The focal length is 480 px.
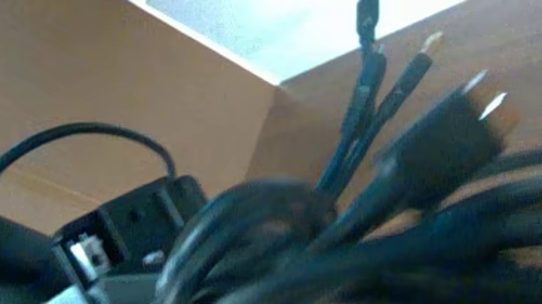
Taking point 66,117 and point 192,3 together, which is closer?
point 66,117

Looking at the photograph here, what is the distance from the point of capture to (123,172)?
3.166 feet

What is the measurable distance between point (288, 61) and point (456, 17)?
0.411 m

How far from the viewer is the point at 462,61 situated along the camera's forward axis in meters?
0.678

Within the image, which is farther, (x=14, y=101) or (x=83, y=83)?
(x=83, y=83)

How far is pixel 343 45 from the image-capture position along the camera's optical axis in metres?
0.942

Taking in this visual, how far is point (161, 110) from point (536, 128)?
72.0 centimetres

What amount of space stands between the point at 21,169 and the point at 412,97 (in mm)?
690

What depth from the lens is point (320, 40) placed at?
37.66 inches

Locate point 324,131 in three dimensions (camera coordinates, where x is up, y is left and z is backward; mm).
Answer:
(37, -99, -912)

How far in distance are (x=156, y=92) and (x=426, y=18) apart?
549mm

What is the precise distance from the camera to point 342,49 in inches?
37.73

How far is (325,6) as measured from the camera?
0.854 m

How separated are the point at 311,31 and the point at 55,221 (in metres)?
0.600

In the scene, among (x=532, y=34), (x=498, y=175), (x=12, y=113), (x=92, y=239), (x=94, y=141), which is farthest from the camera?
(x=94, y=141)

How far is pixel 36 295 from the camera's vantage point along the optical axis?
243 millimetres

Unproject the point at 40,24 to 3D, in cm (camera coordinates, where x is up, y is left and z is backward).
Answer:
(24.1, 43.8, -92.3)

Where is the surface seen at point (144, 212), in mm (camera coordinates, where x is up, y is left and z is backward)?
(-29, 59, -223)

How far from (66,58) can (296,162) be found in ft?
1.606

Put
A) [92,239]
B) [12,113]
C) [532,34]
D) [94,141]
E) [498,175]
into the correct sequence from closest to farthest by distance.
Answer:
1. [92,239]
2. [498,175]
3. [532,34]
4. [12,113]
5. [94,141]

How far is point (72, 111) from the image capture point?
93.1 centimetres

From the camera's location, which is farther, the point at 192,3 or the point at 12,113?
the point at 192,3

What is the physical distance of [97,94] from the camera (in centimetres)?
95.9
